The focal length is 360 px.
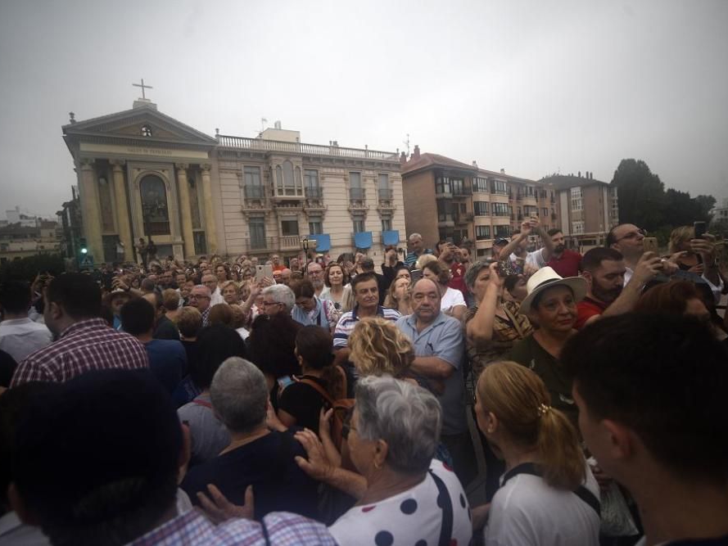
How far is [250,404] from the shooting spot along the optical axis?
1.87 m

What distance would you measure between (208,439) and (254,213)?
29.1 metres

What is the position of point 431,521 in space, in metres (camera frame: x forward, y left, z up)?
(1.39, -0.26, -0.96)

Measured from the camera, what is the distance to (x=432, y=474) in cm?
156

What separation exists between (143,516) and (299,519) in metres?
0.40

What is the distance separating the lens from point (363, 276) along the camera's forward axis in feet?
13.3

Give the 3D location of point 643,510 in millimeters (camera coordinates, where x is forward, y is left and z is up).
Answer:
(986, -776, -659)

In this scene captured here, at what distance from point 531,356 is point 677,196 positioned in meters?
59.5

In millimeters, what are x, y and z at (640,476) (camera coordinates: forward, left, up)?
(988, -771, -565)

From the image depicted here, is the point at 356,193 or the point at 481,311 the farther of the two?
the point at 356,193

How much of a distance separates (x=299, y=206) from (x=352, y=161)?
721 centimetres

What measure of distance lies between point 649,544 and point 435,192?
4052cm

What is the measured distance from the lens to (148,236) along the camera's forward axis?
23695 millimetres

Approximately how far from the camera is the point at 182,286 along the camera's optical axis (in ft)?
29.0

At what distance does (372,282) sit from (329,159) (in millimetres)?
31416

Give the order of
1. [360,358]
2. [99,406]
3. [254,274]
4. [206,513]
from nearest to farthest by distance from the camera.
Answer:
[99,406]
[206,513]
[360,358]
[254,274]

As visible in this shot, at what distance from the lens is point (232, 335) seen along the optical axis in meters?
2.91

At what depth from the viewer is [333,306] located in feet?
18.3

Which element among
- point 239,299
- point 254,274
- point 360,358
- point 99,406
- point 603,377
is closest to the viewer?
point 99,406

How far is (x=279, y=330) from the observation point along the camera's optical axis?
9.81 feet

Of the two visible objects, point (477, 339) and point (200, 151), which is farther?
point (200, 151)

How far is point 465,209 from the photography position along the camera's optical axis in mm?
41866

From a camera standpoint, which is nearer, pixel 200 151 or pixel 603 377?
pixel 603 377
